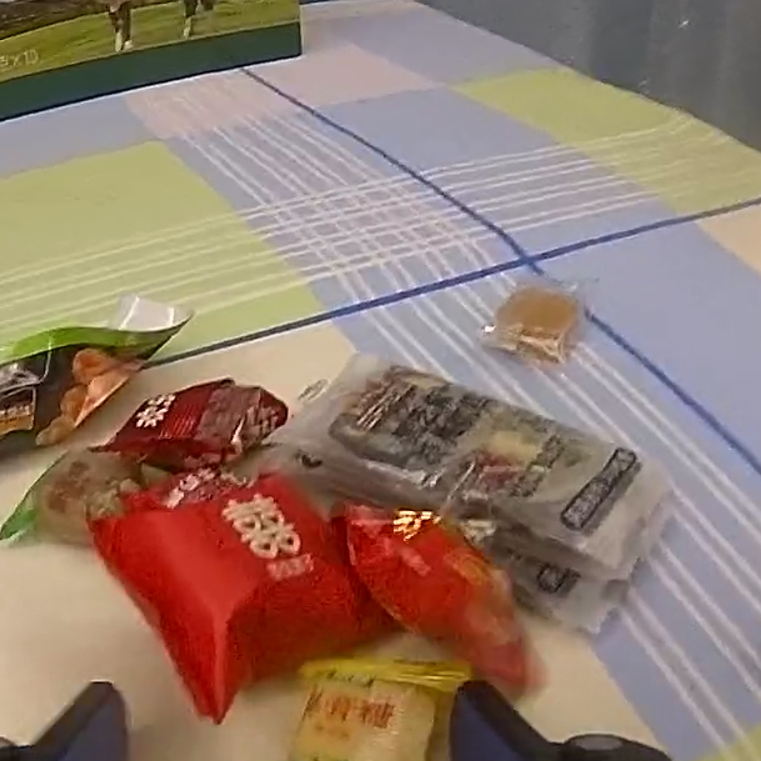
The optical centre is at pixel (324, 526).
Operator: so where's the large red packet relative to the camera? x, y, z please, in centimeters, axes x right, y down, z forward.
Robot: (-0.9, 1.9, 16.1)
